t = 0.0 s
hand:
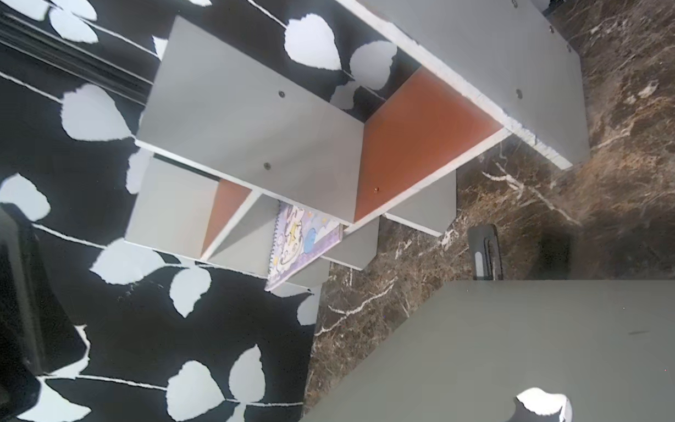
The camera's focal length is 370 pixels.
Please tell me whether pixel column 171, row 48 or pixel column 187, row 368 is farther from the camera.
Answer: pixel column 187, row 368
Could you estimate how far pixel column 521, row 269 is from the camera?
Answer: 36.9 cm
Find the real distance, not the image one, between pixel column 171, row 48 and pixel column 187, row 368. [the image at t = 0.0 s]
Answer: 51.3 cm
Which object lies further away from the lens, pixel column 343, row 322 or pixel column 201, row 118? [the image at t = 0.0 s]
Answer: pixel column 343, row 322
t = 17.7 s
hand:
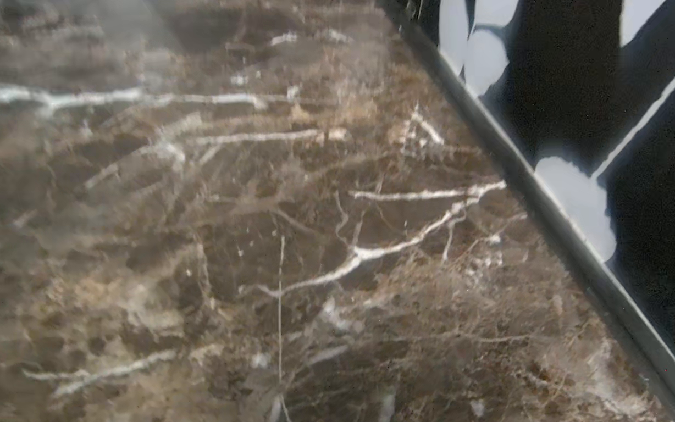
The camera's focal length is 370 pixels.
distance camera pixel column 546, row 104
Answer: 32.7 cm
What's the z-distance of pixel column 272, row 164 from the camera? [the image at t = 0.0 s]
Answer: 45.1 cm
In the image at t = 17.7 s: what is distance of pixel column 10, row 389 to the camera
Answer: 17.9 cm
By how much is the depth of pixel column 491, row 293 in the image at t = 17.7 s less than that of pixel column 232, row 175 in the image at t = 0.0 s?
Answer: 21.4 cm
